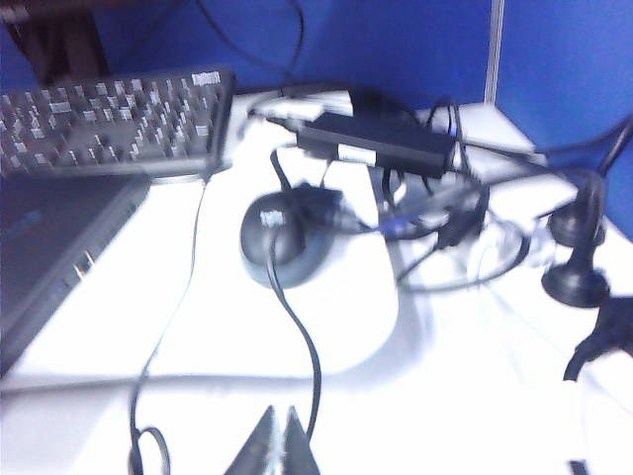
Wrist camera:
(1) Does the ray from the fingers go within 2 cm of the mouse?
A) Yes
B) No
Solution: B) No
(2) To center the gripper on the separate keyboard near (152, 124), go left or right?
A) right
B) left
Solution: B) left
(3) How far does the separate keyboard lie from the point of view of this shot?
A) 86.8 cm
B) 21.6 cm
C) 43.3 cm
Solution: C) 43.3 cm
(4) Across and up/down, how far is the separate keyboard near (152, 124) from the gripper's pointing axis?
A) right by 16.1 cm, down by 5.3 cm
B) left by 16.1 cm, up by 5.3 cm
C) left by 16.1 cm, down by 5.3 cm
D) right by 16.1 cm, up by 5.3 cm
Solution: C) left by 16.1 cm, down by 5.3 cm
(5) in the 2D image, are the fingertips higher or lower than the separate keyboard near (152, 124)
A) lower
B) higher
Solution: A) lower
